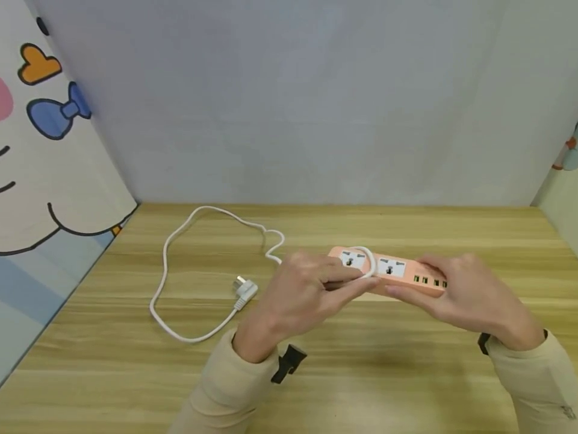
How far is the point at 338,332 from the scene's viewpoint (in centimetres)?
51.5

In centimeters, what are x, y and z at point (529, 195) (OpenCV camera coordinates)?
(58.9, -5.8, 69.2)

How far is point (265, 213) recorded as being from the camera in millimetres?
757

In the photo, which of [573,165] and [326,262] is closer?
[326,262]

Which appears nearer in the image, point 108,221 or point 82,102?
point 82,102

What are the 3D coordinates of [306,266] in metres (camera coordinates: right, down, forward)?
(0.018, 0.053, 0.295)

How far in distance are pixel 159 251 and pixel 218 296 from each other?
0.724ft

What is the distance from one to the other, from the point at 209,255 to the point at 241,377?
0.404m

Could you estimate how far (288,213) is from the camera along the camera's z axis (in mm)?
743

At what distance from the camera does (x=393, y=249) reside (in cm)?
62.8

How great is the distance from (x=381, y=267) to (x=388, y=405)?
0.244m

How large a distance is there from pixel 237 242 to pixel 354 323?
0.319 metres

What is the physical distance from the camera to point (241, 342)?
31.7cm

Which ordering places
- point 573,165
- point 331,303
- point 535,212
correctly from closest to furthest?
point 331,303 < point 573,165 < point 535,212

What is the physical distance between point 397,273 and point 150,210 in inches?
26.39

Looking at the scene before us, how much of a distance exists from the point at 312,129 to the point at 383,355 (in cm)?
50.6

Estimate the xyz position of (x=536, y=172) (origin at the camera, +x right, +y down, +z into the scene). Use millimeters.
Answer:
(574, -116, 653)

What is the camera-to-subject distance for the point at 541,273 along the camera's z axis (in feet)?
1.834

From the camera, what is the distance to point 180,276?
0.637 meters

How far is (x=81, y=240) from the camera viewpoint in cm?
67.8

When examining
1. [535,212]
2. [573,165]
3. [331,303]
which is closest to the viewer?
[331,303]

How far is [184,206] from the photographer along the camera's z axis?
83.1 centimetres
